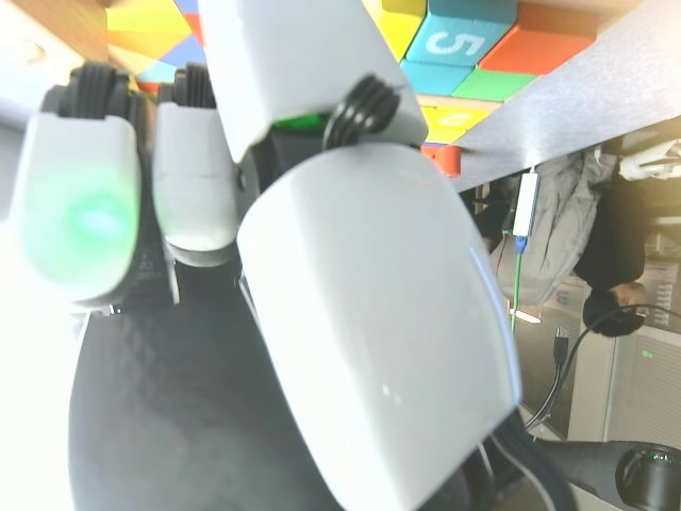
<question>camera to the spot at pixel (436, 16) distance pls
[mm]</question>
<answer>around 105 mm</answer>
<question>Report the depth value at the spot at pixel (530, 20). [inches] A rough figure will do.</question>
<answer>around 4 in</answer>
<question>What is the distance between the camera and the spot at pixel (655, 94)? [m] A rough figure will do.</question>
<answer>around 0.23 m</answer>
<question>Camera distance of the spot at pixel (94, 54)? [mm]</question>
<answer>around 139 mm</answer>
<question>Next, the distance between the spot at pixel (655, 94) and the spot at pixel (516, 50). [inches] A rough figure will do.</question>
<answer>around 8 in</answer>
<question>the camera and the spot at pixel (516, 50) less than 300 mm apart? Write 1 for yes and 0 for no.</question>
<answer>1</answer>
